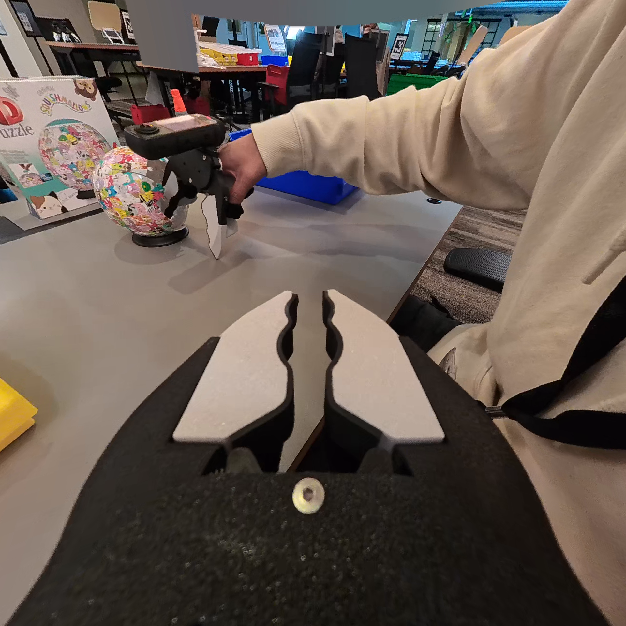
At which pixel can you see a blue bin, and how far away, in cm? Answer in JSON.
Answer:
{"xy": [305, 186], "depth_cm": 58.8}

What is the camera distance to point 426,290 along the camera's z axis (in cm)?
147.4

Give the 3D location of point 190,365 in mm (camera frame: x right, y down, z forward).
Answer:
(-39, 16, 83)

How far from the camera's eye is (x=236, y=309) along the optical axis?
0.34 metres

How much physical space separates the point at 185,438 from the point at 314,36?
3579 millimetres

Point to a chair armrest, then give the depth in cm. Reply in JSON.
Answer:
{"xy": [477, 267], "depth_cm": 41.3}

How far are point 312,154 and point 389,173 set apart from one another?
0.12 m

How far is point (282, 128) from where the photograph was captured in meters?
0.37

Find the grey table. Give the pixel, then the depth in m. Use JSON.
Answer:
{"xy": [101, 321], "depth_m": 0.315}

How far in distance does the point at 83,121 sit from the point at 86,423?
0.56 m

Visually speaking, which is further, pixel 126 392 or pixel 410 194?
pixel 410 194

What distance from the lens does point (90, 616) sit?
36 millimetres

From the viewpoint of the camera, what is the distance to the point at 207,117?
34.5 cm

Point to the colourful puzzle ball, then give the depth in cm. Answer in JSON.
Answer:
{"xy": [135, 196], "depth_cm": 36.6}

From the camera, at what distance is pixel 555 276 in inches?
7.94

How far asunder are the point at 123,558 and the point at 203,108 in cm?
526.7

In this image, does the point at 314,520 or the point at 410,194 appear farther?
the point at 410,194

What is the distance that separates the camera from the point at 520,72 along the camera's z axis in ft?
0.82

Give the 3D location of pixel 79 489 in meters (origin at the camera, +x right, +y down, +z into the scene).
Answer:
(-0.175, 0.132, 0.196)

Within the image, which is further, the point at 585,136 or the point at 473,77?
the point at 473,77

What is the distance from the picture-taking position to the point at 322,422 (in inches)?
9.65

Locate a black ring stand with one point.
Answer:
[159, 238]
